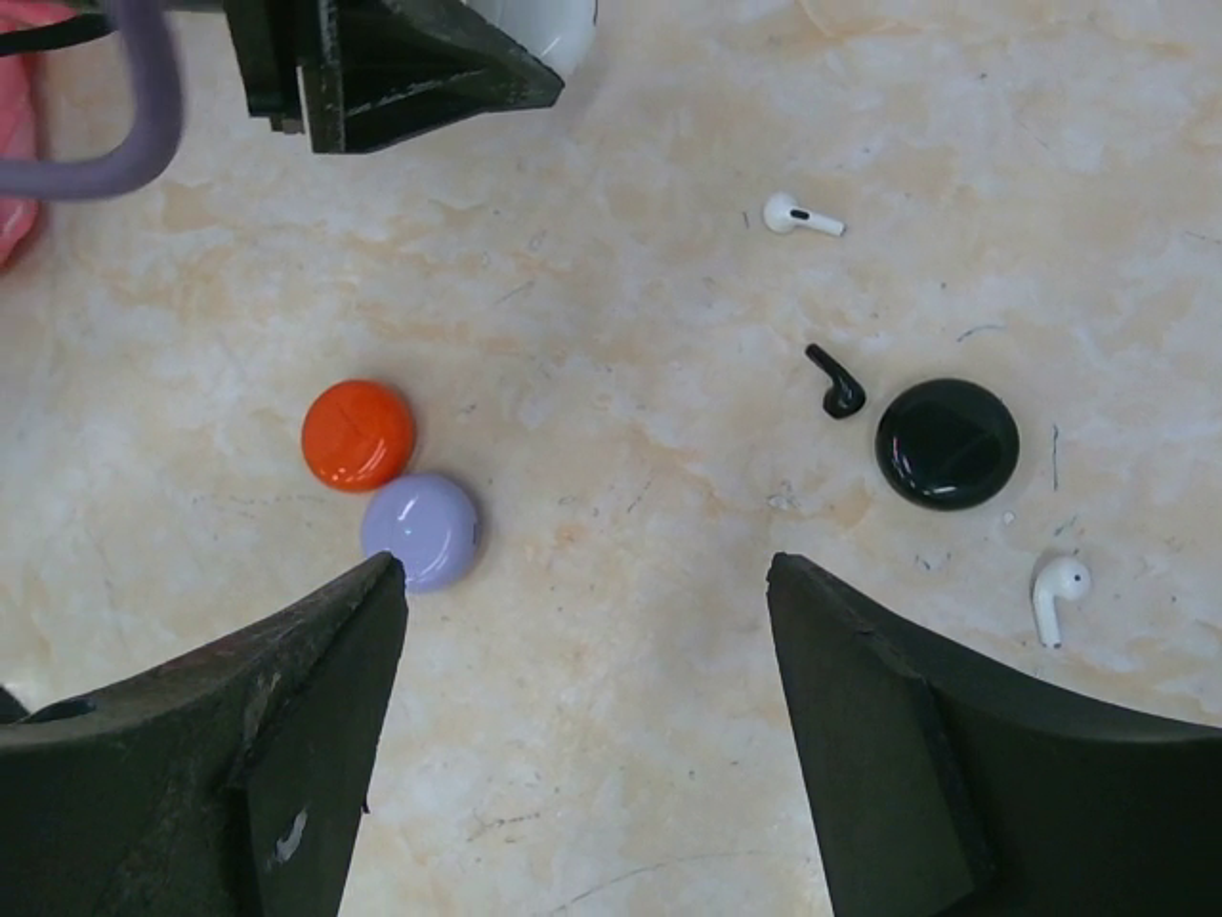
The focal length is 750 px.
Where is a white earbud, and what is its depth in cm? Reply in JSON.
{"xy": [1062, 577], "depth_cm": 26.5}
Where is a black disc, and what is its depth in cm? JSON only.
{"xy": [948, 434], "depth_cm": 26.8}
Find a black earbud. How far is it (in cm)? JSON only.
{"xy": [846, 396], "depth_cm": 28.6}
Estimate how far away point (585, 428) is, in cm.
31.5
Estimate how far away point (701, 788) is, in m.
0.285
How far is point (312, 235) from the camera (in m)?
0.356
